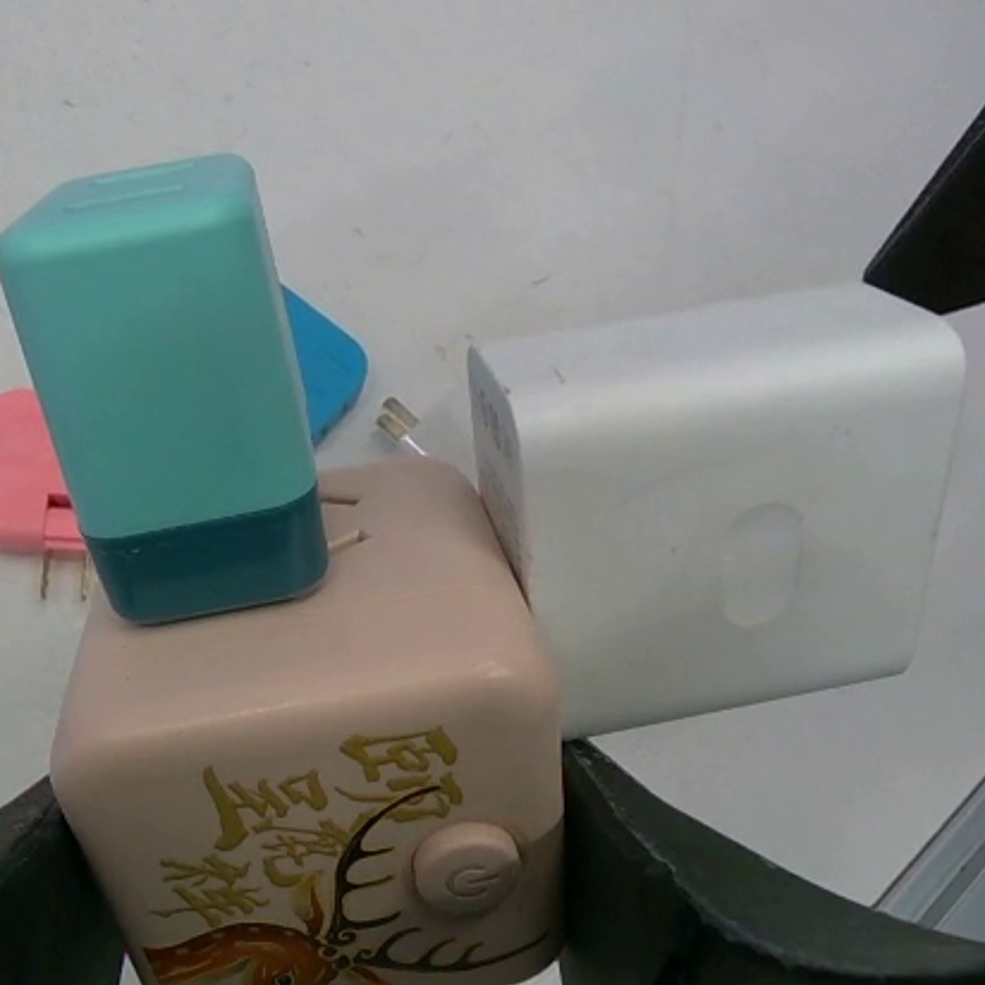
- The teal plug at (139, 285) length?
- around 4.8cm
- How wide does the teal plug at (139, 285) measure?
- Roughly 2.6cm.
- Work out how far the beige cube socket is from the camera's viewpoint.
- Estimated at 10.1cm.
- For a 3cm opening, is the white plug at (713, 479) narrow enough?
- no
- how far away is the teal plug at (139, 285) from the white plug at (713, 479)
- Looks like 6.7cm.
